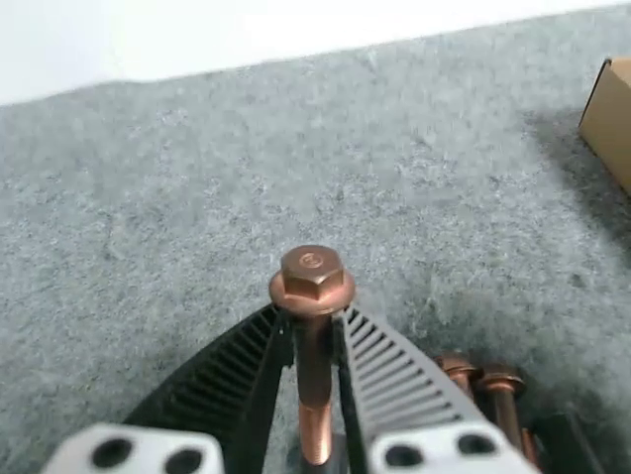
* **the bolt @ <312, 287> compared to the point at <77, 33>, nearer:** The bolt @ <312, 287>
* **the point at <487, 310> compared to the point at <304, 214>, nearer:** The point at <487, 310>
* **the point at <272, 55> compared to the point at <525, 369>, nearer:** The point at <525, 369>
